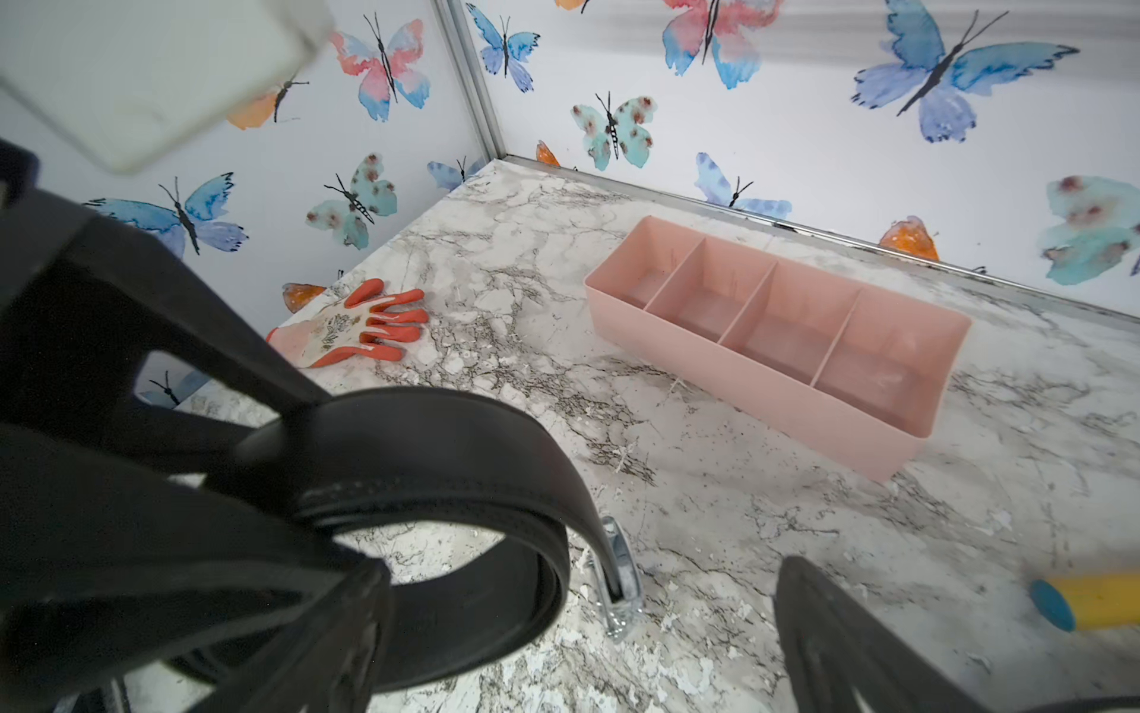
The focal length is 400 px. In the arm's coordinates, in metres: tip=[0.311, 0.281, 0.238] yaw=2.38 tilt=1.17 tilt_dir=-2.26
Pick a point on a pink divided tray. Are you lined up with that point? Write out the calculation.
Pink divided tray: at (880, 355)
Spot straight below the gripper: (632, 669)
Error right in the picture: about 0.243 m
Error up in the picture: about 0.211 m
Picture right, in the arm's axes = (cos(yaw), sin(yaw)) = (cos(2.38), sin(2.38)) = (-0.724, 0.690)
Picture up, in the arm's axes = (-sin(yaw), cos(yaw)) = (-0.690, -0.724)
Move = error right * picture right + error up * picture up = 0.243 * (-0.724, 0.690) + 0.211 * (-0.690, -0.724) = (-0.322, 0.015) m
Goal = tip + move = (0.311, 0.281) + (-0.322, 0.015) = (-0.011, 0.296) m
Length of the move = sqrt((-0.322)^2 + 0.015^2) = 0.322 m
Lined up (within 0.02 m)? 0.322 >= 0.02, so no
